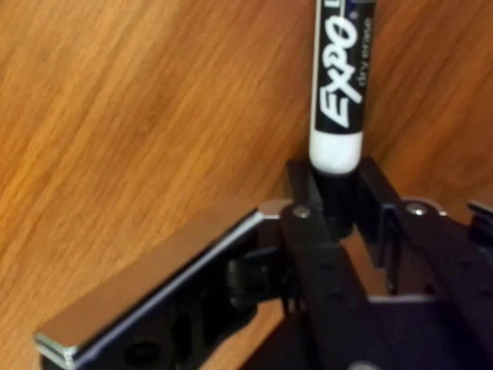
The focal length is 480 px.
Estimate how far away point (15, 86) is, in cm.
16.6
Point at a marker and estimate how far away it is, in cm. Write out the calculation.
Pixel: (336, 65)
Edge pixels: (315, 35), (371, 39)
Size in the image = √((371 - 315)² + (39 - 35)²) = 56 px
Actual size ≈ 1.6 cm
Depth = focal length × actual size / size in the image = 480 × 1.6 / 56 = 13.7 cm
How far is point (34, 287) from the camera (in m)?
0.195
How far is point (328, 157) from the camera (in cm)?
15.3
